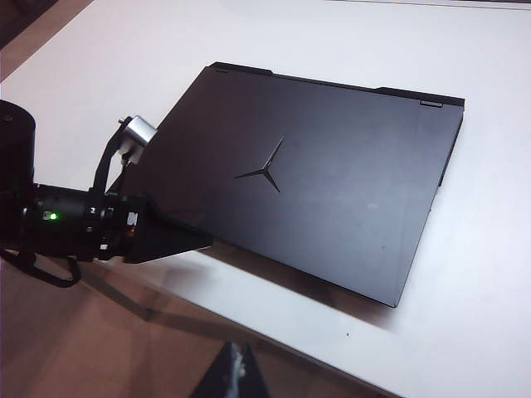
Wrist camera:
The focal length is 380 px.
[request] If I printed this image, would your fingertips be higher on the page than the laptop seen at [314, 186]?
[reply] No.
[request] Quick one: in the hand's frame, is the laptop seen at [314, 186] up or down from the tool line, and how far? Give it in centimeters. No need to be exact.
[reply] 12cm down.
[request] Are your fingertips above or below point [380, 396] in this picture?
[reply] Above.
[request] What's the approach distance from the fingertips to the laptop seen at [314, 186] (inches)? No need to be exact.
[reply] Approx. 11in.
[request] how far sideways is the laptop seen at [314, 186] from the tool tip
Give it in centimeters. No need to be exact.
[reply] 5cm right.
